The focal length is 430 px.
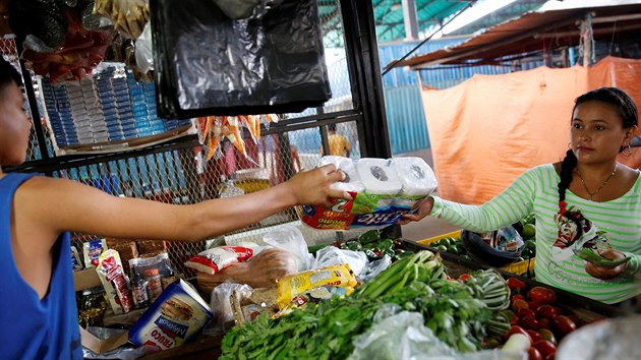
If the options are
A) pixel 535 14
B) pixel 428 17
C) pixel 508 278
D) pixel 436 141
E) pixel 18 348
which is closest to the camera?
pixel 18 348

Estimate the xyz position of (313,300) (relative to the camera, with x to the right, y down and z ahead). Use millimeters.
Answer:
(-34, 627, 2211)

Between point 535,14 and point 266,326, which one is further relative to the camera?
point 535,14

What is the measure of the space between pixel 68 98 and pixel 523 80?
283 inches

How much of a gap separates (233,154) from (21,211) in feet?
7.85

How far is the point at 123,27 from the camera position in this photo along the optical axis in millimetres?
1939

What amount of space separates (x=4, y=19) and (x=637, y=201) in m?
3.83

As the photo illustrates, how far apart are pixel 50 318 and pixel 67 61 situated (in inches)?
86.3

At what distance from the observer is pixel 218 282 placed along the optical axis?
301 centimetres

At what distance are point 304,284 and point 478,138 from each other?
7.56 metres

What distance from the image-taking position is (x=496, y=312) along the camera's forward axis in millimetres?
1659

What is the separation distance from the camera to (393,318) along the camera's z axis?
1300 millimetres

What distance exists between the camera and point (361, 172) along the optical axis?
6.59 ft

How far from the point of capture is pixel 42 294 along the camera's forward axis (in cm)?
148

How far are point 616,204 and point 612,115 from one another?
499mm

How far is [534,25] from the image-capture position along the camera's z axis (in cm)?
725

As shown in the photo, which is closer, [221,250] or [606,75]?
[221,250]

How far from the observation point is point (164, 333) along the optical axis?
2.61 meters

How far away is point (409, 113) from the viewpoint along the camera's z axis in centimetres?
1455

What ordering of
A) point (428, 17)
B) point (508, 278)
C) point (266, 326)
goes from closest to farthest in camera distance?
point (266, 326)
point (508, 278)
point (428, 17)

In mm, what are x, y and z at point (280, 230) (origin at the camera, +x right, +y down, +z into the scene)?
(-301, 377, 3188)

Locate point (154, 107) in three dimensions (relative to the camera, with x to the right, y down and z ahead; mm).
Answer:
(-1306, -571, 3340)

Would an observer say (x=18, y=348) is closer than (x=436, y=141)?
Yes
